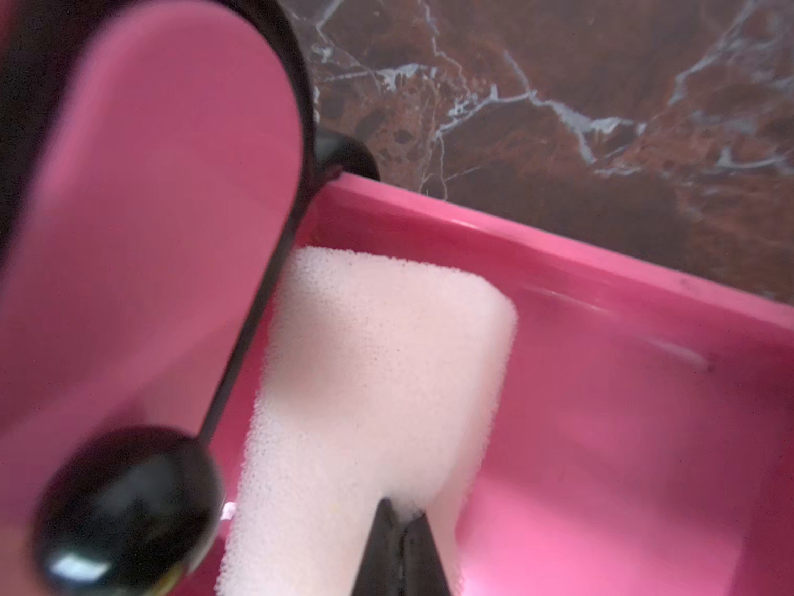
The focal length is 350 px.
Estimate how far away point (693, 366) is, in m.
0.117
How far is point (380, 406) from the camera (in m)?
0.093
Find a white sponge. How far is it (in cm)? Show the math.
Pixel: (393, 334)
Edges: (251, 428), (473, 473)
Apparent size = sqrt((473 - 251)^2 + (473 - 428)^2) = 227 px
Physical size ≈ 6.5 cm
Distance from the camera = focal length * physical size / apparent size = 350 * 6.5 / 227 = 10.0 cm
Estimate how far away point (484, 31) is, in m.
0.156
